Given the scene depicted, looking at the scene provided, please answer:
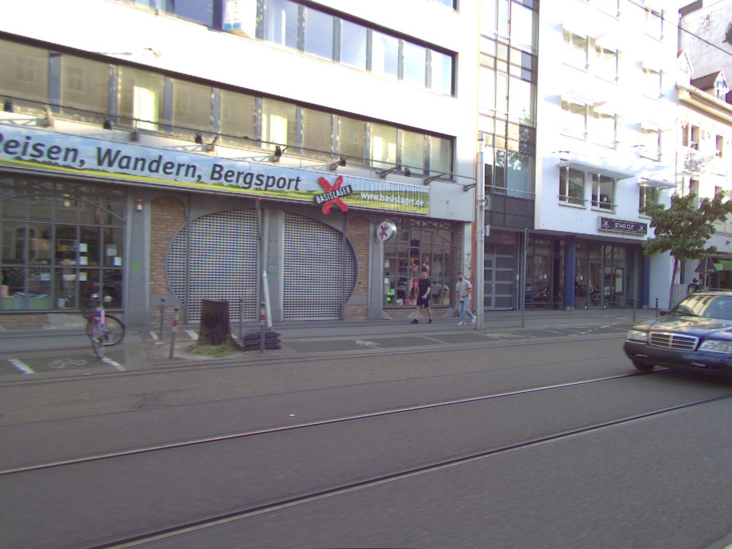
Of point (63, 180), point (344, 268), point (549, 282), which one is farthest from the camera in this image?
point (549, 282)

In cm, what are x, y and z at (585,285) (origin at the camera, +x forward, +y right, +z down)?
(2363, 1159, 57)

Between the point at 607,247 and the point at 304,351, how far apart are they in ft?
70.7

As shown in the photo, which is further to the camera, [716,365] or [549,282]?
[549,282]

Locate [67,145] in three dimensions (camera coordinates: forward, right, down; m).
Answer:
(10.98, -7.19, -2.99)

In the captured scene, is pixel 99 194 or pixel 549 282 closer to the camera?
pixel 99 194

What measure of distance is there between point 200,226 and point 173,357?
603 centimetres

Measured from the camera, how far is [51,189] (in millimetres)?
11323

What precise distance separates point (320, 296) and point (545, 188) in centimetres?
1093

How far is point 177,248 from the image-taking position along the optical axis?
1290 centimetres

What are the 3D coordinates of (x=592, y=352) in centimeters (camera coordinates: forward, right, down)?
(961, 486, 160)

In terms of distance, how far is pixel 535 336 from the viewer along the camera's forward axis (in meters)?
12.4

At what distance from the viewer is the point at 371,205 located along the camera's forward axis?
50.0ft

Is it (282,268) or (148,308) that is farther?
(282,268)

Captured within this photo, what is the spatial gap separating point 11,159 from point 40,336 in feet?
13.3

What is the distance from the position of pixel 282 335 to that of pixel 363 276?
5.41 m

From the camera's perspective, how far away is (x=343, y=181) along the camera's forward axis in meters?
14.7

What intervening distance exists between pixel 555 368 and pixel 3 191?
49.1 ft

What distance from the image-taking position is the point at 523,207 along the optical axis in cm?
1959

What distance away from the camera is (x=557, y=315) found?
58.4 ft

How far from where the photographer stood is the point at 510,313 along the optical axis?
59.3 ft

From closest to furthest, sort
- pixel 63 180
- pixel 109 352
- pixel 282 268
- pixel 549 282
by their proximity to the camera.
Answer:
pixel 109 352 < pixel 63 180 < pixel 282 268 < pixel 549 282

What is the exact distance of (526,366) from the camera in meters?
7.71
